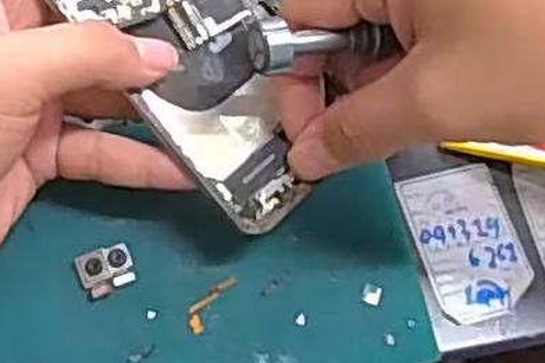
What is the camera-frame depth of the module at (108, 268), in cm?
32.5
